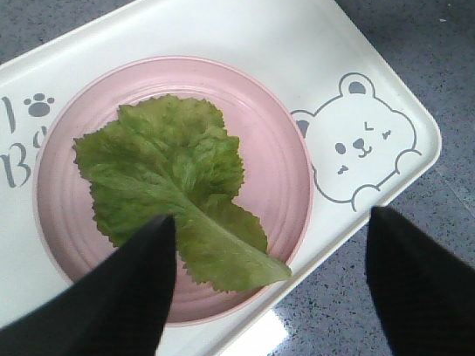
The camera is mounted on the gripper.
Prompt: How does the arm need to move the fingertips, in the gripper frame, to reach the tray at pixel (255, 13)? Use centimeters. Roughly is fine. Leave out the unit. Positive means right and down and forward.
Response: -1, -3, +32

Prompt: Determine the left-right offset of the leaf at pixel (163, 160) from the fingertips. Use centimeters. Roughly is fine. Leave out the unit. Count right as positive.
Response: -8

Prompt: Is the pink plate less than 50 cm from where the fingers end? True or false?
Response: True.

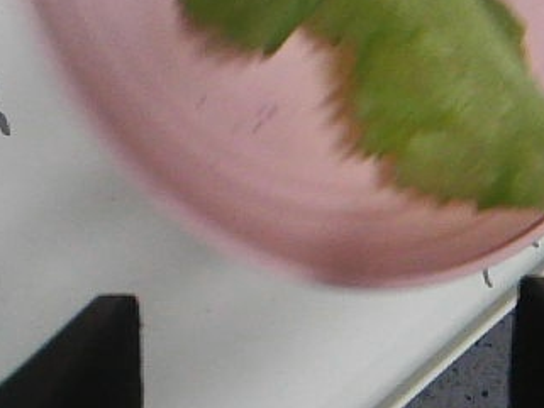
Prompt: How does the arm need to move the fingertips, in the gripper frame, to reach the pink plate? Use centimeters. Roughly is fine. Leave out the unit. Count right and down and forward as positive.
Response: -2, +0, +7

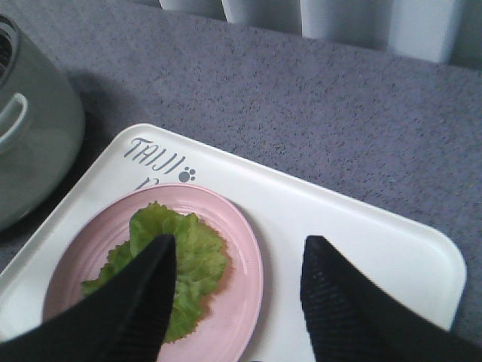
Prompt: How does the arm need to move the fingertips, in the gripper frame, to reach the pink plate? Use centimeters. Roughly is fine. Leave out the unit. Positive means right and down and forward.
Response: -2, +17, +13

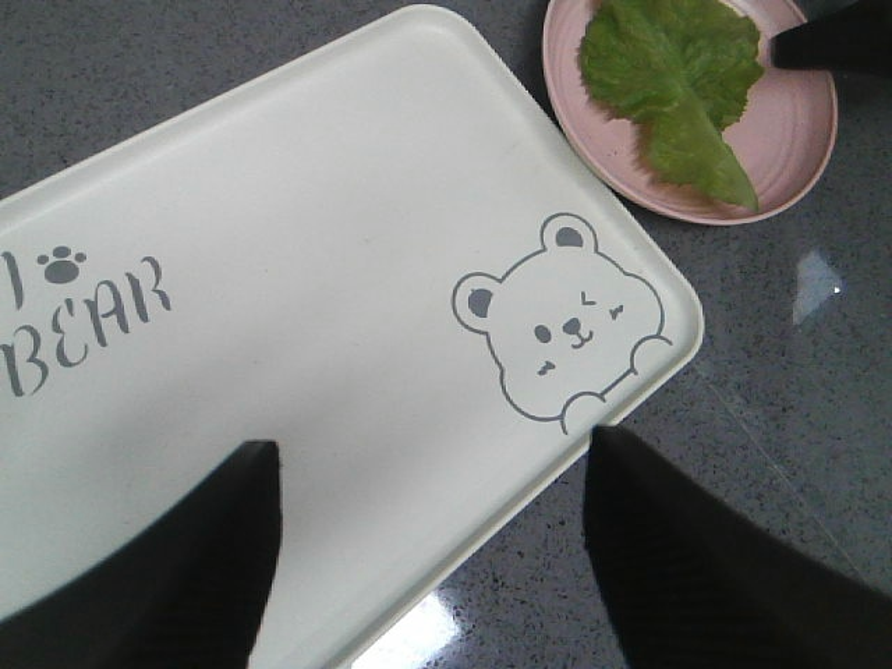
Prompt: How does the arm need to move the fingertips, in the gripper frame, to reach the leaf? Use centimeters. Roughly is fine. Leave out the unit. Positive means right and down and forward.
Response: +16, -5, +36

